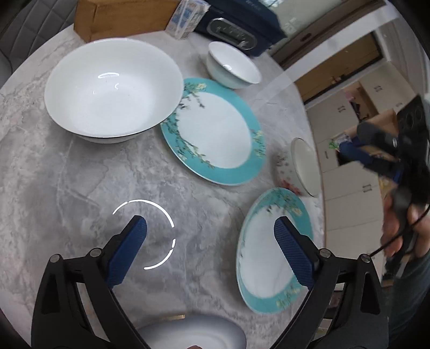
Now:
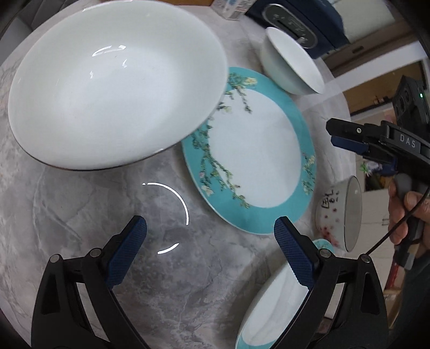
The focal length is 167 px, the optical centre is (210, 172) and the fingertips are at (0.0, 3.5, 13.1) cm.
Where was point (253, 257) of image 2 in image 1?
[228, 207]
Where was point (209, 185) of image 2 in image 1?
[183, 154]
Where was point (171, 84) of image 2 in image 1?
[147, 96]
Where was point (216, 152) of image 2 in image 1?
[184, 135]
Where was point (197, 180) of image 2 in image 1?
[176, 151]
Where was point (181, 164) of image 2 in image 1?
[163, 143]
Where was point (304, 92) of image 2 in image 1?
[245, 86]
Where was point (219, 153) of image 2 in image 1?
[187, 135]
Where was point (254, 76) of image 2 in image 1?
[203, 82]
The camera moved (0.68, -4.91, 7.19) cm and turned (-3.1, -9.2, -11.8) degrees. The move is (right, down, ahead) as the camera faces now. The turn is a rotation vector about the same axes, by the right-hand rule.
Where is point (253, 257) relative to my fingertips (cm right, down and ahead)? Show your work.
In image 1: (228, 207)
Lens distortion: too large to triangulate
Depth ~ 16.9 cm
Right of the camera ~ 4.9 cm
Down from the camera ~ 9.8 cm
Offset = (right, down, depth) - fingertips = (4.9, 9.8, 16.9) - (0.0, 3.5, 13.1) = (4.9, 6.3, 3.8) cm
Between the fingers? no
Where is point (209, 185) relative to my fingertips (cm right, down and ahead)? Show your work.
In image 1: (183, 154)
Lens distortion: small
Corrected for the turn = (183, 154) rotated by (3.1, 9.2, 11.8) degrees = (215, 143)
Disparity in y = 143 - 185 = -42 px
Pixels from centre = 143 - 172 = -29 px
Depth = (focal length * move down - pixels from centre * move ahead) / disparity = (167 * (-4.91) - (-29) * 7.19) / (-42) = (-819.97 - (-208.51)) / (-42) = -611.46 / (-42) = 14.6 cm
Right of the camera = (x - centre x) * depth / focal length = (209 - 210) * 14.6 / 167 = -0.1 cm
Down from the camera = (y - centre y) * depth / focal length = (185 - 172) * 14.6 / 167 = 1.1 cm
Offset = (right, down, depth) - fingertips = (-0.1, 1.1, 14.6) - (0.0, 3.5, 13.1) = (-0.1, -2.4, 1.5) cm
Between the fingers? no
